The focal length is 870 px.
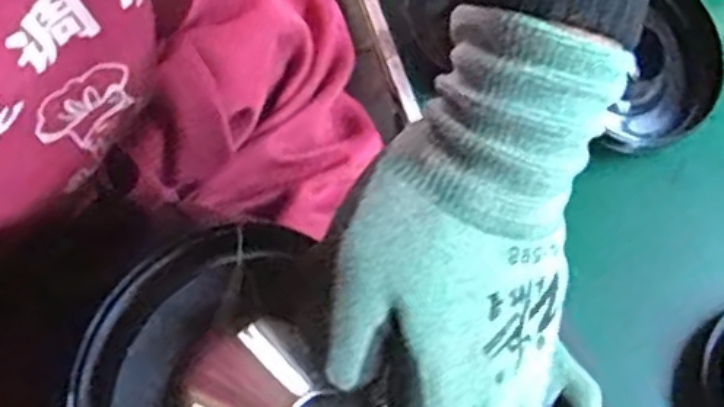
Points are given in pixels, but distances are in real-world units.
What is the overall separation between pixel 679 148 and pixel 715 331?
126 millimetres

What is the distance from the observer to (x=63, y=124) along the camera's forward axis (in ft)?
0.966

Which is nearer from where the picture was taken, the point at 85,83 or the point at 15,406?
the point at 85,83

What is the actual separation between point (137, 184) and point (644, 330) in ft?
0.978

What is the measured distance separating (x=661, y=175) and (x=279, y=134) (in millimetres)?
249

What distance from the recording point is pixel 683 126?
550mm

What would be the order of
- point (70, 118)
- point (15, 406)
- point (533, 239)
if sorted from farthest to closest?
point (15, 406) → point (70, 118) → point (533, 239)

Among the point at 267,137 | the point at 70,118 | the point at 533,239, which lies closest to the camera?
the point at 533,239

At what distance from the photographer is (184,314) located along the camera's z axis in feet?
1.038

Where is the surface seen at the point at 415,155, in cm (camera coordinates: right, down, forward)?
(1.6, -1.4, 25.7)

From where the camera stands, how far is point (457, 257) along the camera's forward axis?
25.1 centimetres

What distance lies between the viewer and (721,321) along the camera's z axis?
49.4cm

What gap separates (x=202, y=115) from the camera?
1.345 ft

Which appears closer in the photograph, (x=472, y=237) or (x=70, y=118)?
(x=472, y=237)

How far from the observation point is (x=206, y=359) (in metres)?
0.314

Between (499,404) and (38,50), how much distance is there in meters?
0.180

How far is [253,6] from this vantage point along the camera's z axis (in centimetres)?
45.9

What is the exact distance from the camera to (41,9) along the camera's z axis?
251 mm

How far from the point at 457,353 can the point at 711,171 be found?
0.353 metres

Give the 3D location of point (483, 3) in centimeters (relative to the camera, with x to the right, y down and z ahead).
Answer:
(3.5, -5.7, 25.0)

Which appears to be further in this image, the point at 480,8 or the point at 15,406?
the point at 15,406

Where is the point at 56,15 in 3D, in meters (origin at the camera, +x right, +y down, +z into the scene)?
(-0.090, -0.055, 0.256)

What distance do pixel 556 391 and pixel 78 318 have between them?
0.234 metres
